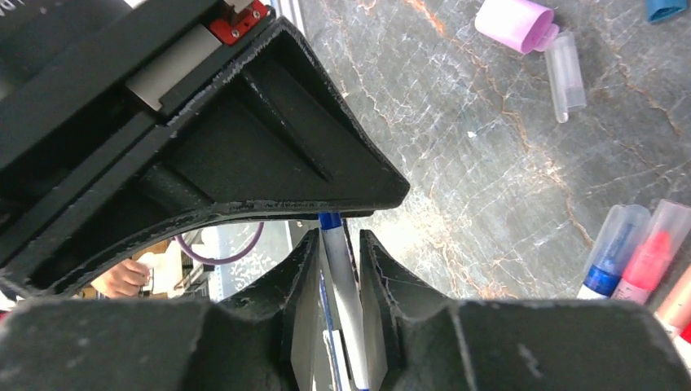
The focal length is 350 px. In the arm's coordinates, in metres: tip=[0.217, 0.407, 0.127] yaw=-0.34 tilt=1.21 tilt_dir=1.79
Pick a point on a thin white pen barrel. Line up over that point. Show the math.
Thin white pen barrel: pixel (349, 305)
Where the gripper would land: (496, 227)
Error right in the picture ≈ 0.013 m, ignoring height (the point only appears left of the landing spot because of the viewpoint)
Error up in the picture ≈ -0.026 m
Picture right, in the arm's axes = (cos(yaw), sin(yaw)) = (cos(-0.34), sin(-0.34)) = (0.943, -0.333)
Picture up, in the arm's axes = (-sin(yaw), cos(yaw)) = (0.333, 0.943)
Move = error right × picture right + error up × picture up = 0.013 × (0.943, -0.333) + (-0.026) × (0.333, 0.943) = (0.004, -0.029) m
New position = tip + move = (0.217, 0.407) + (0.004, -0.029) = (0.221, 0.378) m
Distance to move = √(0.004² + (-0.029)²) = 0.029 m
Lined up before moving (within 0.02 m)? 0.029 ≥ 0.02, so no
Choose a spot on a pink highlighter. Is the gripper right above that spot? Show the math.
Pink highlighter: pixel (670, 223)
Where the gripper would land: (496, 227)
Error right in the picture ≈ 0.083 m
Error up in the picture ≈ 0.005 m
Picture right, in the arm's axes = (cos(yaw), sin(yaw)) = (cos(-0.34), sin(-0.34)) = (0.943, -0.333)
Picture up, in the arm's axes = (-sin(yaw), cos(yaw)) = (0.333, 0.943)
Move = error right × picture right + error up × picture up = 0.083 × (0.943, -0.333) + 0.005 × (0.333, 0.943) = (0.080, -0.023) m
New position = tip + move = (0.217, 0.407) + (0.080, -0.023) = (0.297, 0.384) m
Distance to move = √(0.080² + (-0.023)²) = 0.083 m
Lined up (within 0.02 m)? 0.083 ≥ 0.02, so no
